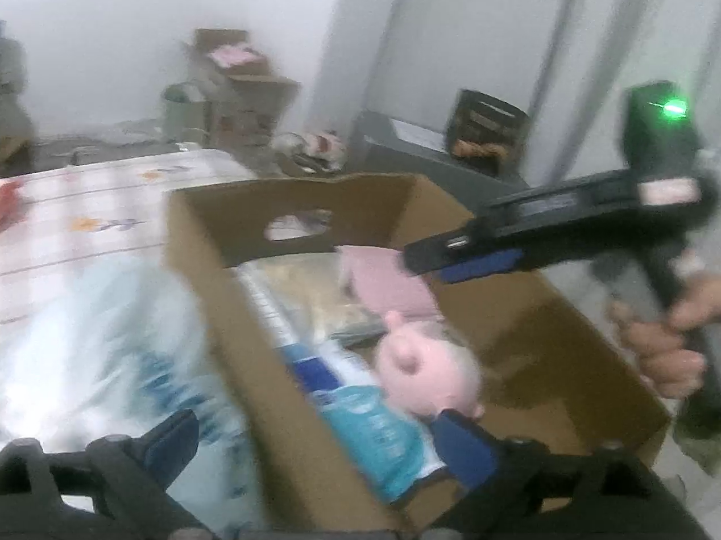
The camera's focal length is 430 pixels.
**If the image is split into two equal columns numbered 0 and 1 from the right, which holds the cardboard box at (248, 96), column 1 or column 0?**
column 1

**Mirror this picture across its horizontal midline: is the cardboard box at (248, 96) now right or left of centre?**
left

